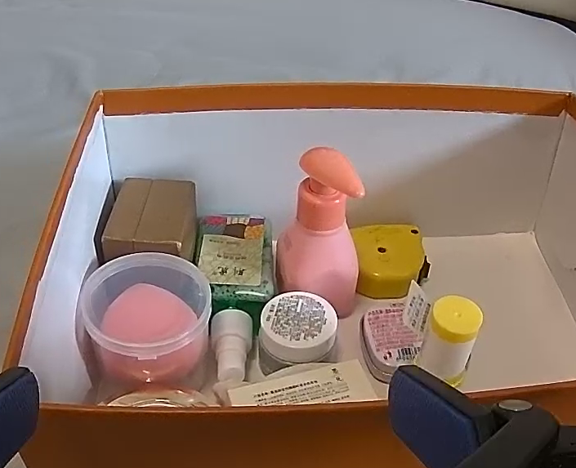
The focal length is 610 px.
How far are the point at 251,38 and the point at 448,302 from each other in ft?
1.649

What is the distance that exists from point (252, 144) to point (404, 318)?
129 millimetres

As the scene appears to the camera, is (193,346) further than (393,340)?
No

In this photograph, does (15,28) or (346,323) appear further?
(15,28)

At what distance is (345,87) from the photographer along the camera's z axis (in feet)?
1.076

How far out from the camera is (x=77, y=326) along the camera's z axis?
0.855 feet

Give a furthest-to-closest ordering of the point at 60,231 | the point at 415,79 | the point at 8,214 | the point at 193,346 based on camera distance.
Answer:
the point at 415,79, the point at 8,214, the point at 193,346, the point at 60,231

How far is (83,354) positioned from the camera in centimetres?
26.5

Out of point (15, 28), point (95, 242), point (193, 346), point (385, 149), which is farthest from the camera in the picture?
point (15, 28)

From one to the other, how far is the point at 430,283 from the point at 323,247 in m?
0.096

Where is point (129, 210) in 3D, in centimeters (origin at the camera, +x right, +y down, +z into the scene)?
(-8.6, -1.3, 32.2)

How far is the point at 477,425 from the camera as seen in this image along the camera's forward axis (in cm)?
9.9

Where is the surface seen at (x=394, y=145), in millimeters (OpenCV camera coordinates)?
(63, -52, 355)

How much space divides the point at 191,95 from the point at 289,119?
5.6 centimetres

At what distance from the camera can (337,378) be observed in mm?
279

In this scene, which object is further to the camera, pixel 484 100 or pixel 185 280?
pixel 484 100

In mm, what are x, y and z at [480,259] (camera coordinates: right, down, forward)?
(128, 17, 390)

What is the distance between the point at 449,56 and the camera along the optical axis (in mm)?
659

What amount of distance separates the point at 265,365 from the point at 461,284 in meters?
0.146

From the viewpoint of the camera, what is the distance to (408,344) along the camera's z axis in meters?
0.310

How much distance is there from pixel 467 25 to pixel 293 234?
22.22 inches

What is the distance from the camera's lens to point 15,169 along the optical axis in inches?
17.78

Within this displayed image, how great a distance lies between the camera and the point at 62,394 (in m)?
0.229
